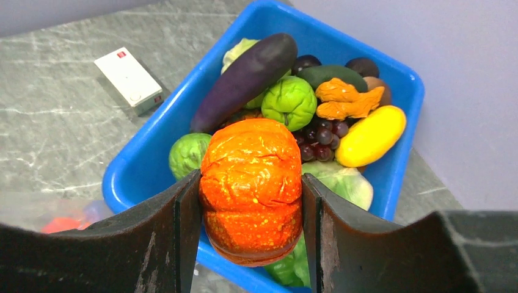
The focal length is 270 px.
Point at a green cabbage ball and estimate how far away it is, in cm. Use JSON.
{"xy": [187, 152], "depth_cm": 30.3}
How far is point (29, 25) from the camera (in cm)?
47.9
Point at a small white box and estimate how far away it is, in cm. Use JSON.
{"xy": [124, 72], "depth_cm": 43.4}
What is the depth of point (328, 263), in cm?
8.9
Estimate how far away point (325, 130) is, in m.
0.321
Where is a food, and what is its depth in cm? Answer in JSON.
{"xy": [250, 183], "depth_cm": 11.9}
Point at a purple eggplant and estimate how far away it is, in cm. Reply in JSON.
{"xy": [258, 68], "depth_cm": 29.4}
